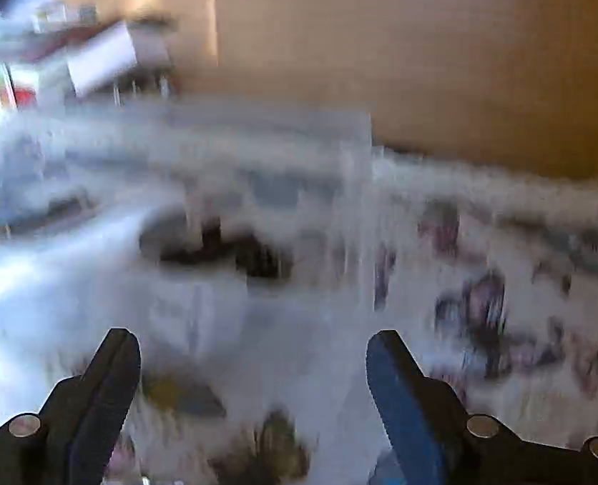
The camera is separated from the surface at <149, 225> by 238 mm.
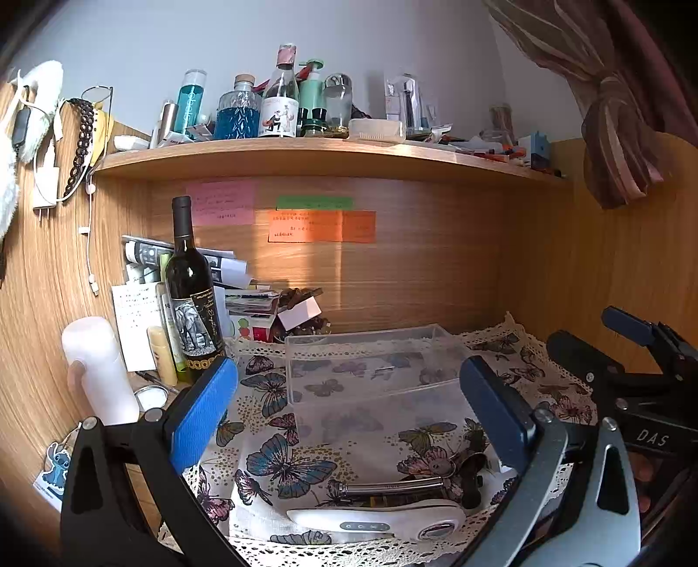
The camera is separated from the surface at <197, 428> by 69 mm.
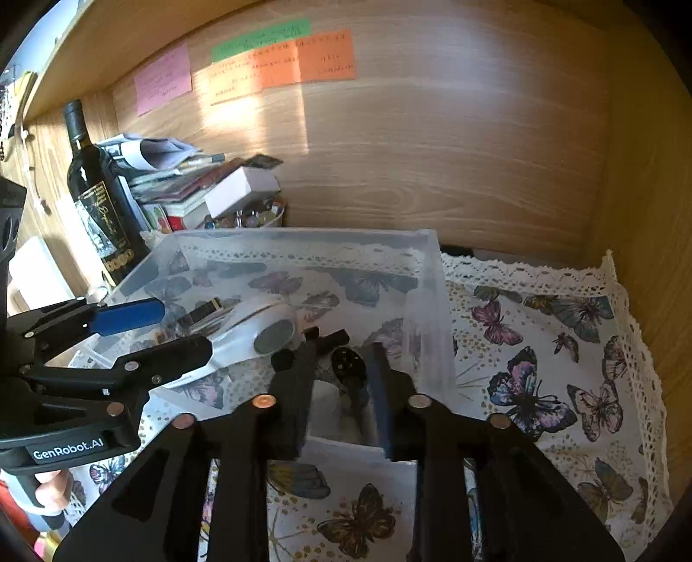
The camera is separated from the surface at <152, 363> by 94 mm.
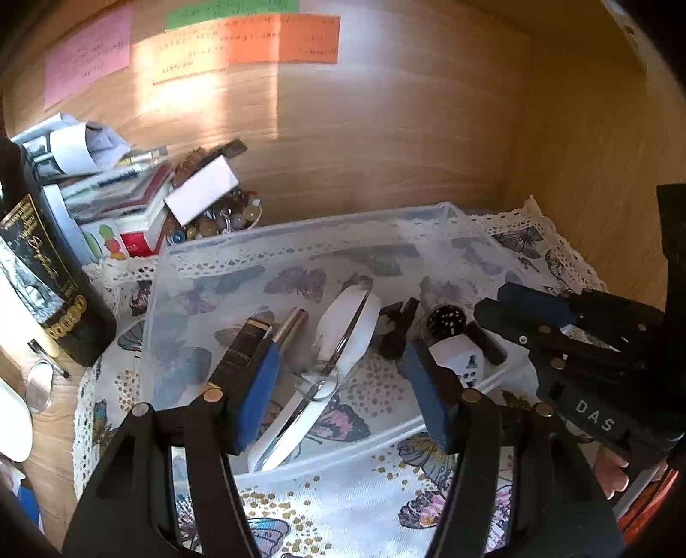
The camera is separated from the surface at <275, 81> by 219 mm.
